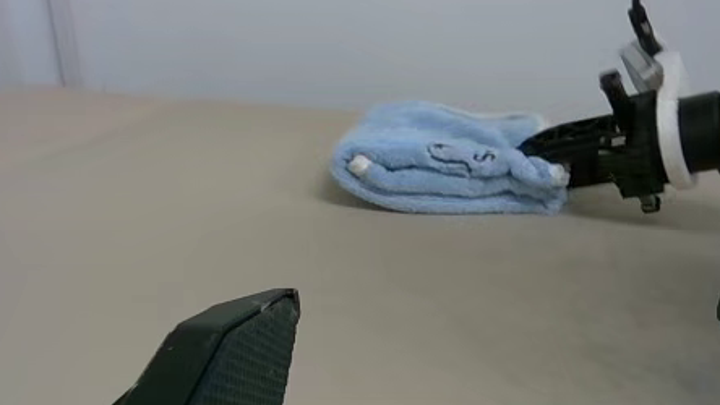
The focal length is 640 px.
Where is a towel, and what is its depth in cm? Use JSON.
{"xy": [415, 157], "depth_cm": 40.8}
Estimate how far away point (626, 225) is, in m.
0.413
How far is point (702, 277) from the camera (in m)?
0.352
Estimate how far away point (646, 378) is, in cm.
26.3
